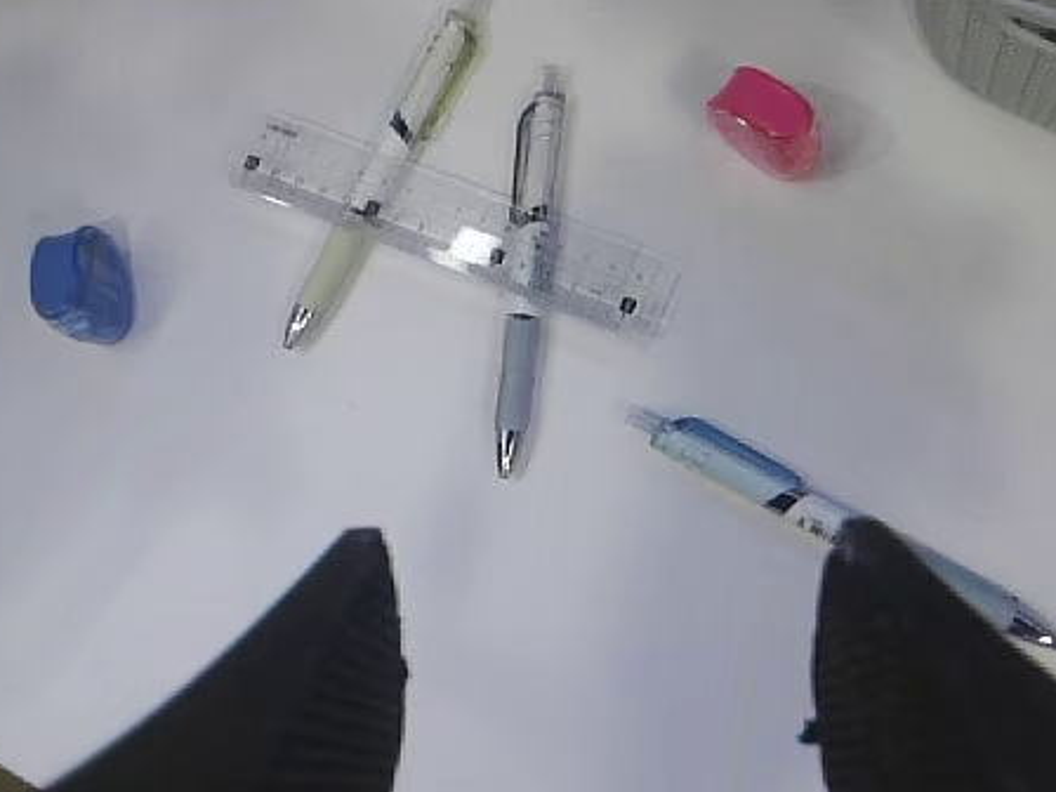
Suppose the robot wants the pink sharpener to leave its view as fast as possible. Should it rotate the camera left or right? Answer: Left
Would cropping away the right half of this picture keep the pink sharpener in view? Answer: No
